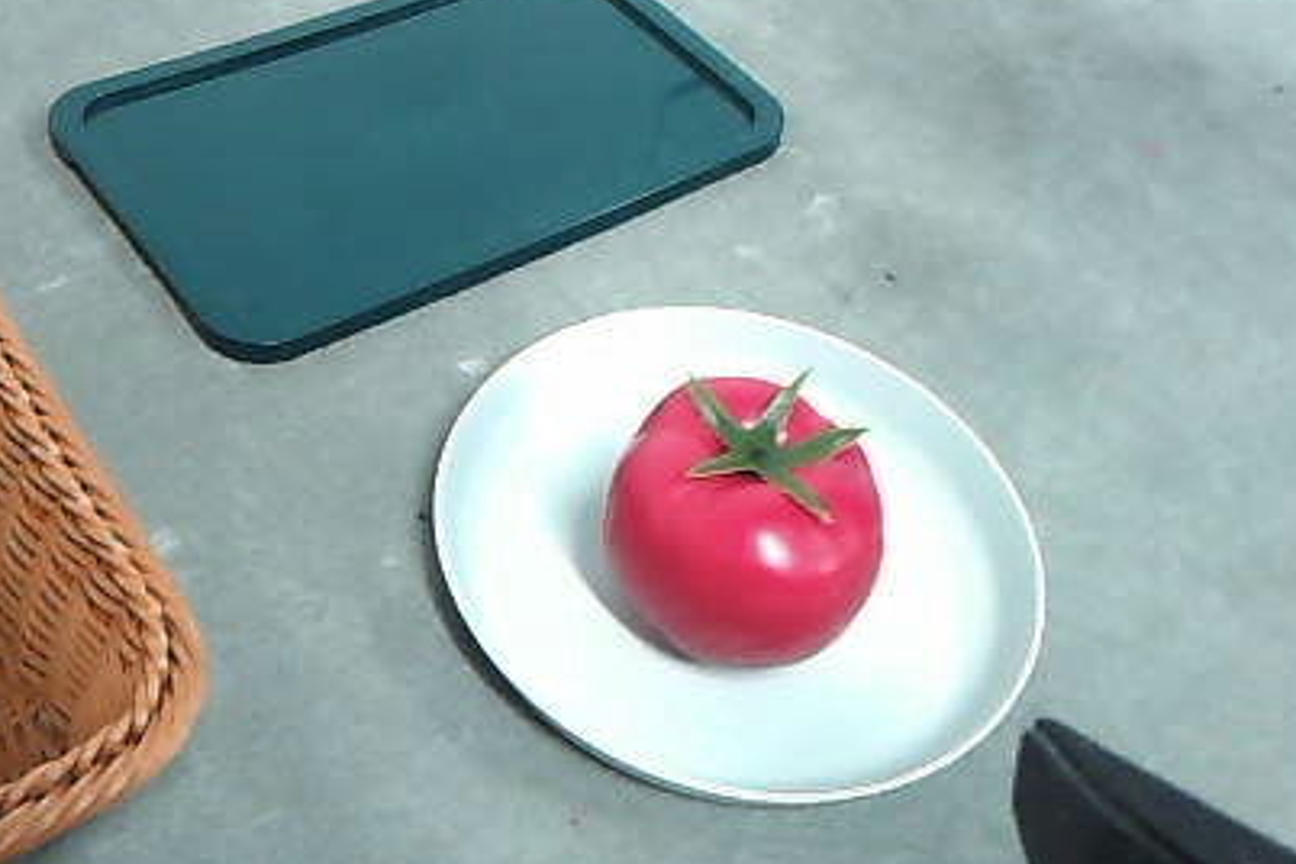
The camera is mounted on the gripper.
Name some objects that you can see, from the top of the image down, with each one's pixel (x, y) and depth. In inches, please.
- red tomato: [739, 523]; 16.2 in
- white plate: [946, 643]; 17.5 in

